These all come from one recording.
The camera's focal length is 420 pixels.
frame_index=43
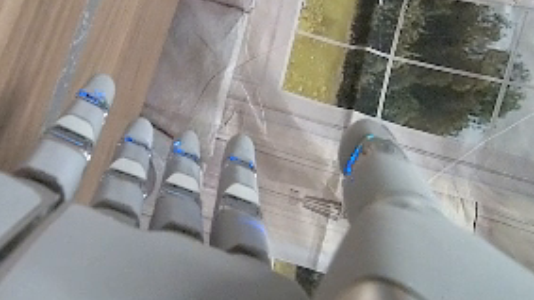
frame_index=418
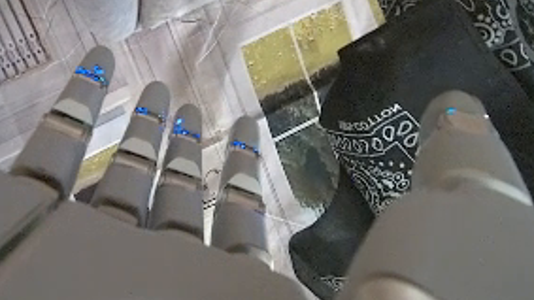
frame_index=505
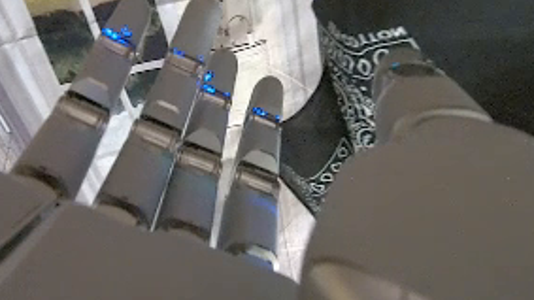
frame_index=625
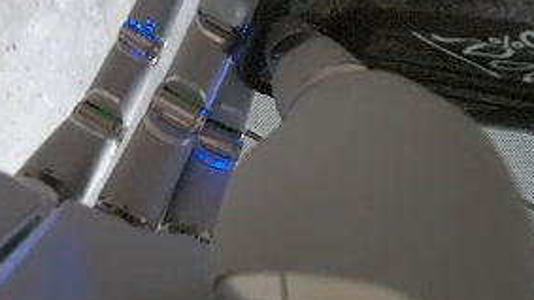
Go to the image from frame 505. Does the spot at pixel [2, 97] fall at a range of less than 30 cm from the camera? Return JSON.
{"estimate": false}
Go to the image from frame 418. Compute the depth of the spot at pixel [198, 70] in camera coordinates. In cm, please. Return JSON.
{"estimate_cm": 54.0}
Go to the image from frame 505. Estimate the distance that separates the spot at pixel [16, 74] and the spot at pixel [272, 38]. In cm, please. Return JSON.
{"estimate_cm": 35.5}
